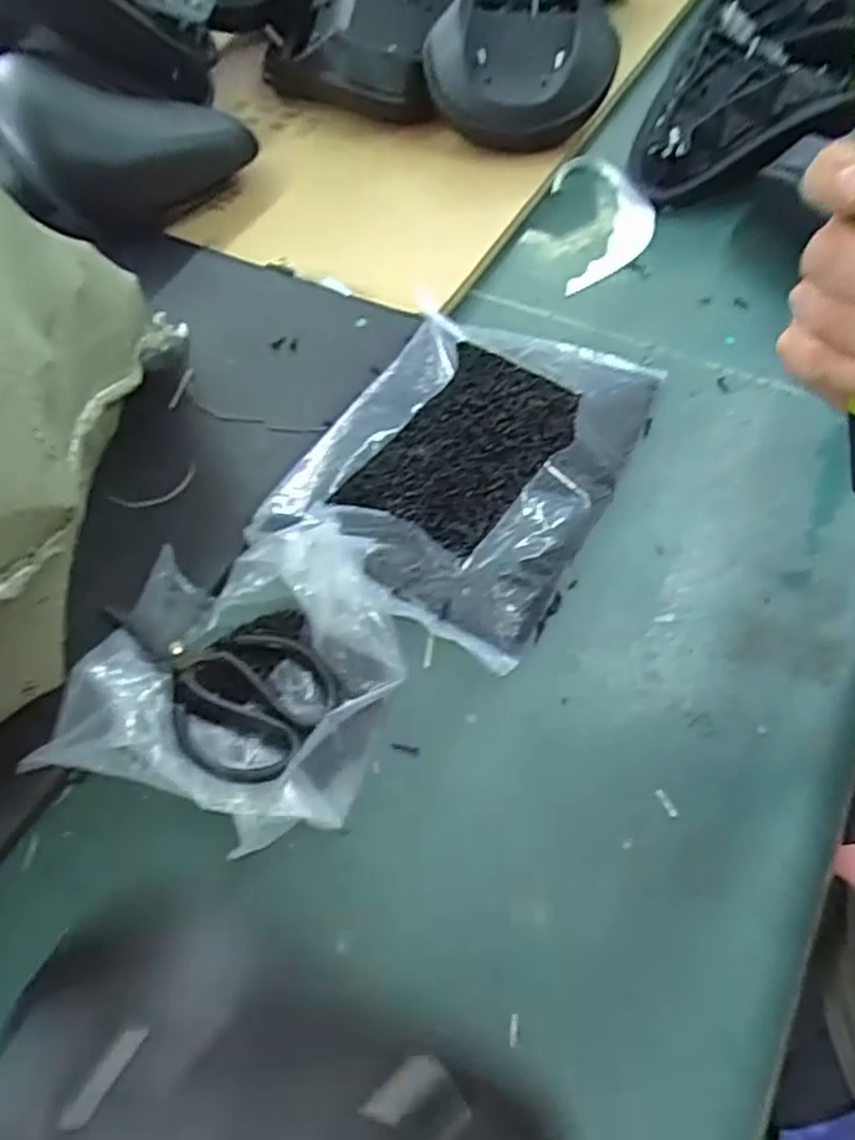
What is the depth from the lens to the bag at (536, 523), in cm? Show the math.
Opposite edges: (585, 348), (434, 636)
Physical size across the line of sight ~ 25.4 cm
Apparent size = sqrt((585 - 434)**2 + (636 - 348)**2) = 325 px
Focal length ~ 760 px
Distance = focal length * physical size / apparent size = 760 * 25.4 / 325 = 59.4 cm
